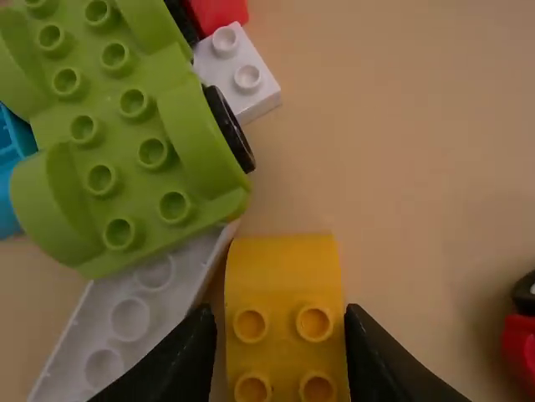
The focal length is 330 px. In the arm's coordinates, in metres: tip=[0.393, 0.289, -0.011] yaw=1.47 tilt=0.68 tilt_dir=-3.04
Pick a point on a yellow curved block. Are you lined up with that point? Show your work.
Yellow curved block: at (285, 277)
Going straight down, the gripper lands at: (276, 322)
Offset right in the picture ≈ 0.004 m
Offset up in the picture ≈ 0.013 m
Picture right, in the arm's axes = (cos(yaw), sin(yaw)) = (cos(1.47), sin(1.47)) = (0.101, 0.995)
Picture up, in the arm's axes = (-sin(yaw), cos(yaw)) = (-0.995, 0.101)
Move = offset right · picture right + offset up · picture up = 0.004 · (0.101, 0.995) + 0.013 · (-0.995, 0.101) = (-0.013, 0.005) m
Goal = tip + move = (0.393, 0.289) + (-0.013, 0.005) = (0.380, 0.294) m
Distance to move = √((-0.013)² + 0.005²) = 0.014 m
Lined up (within 0.02 m)? 0.014 < 0.02, so yes
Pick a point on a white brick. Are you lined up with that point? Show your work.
White brick: at (238, 74)
Going straight down, the gripper lands at: (276, 322)
Offset right in the picture ≈ -0.012 m
Offset up in the picture ≈ 0.079 m
Picture right, in the arm's axes = (cos(yaw), sin(yaw)) = (cos(1.47), sin(1.47)) = (0.101, 0.995)
Picture up, in the arm's axes = (-sin(yaw), cos(yaw)) = (-0.995, 0.101)
Move = offset right · picture right + offset up · picture up = -0.012 · (0.101, 0.995) + 0.079 · (-0.995, 0.101) = (-0.080, -0.004) m
Goal = tip + move = (0.393, 0.289) + (-0.080, -0.004) = (0.313, 0.285) m
Distance to move = √((-0.080)² + (-0.004)²) = 0.080 m
Lined up (within 0.02 m)? 0.080 ≥ 0.02, so no
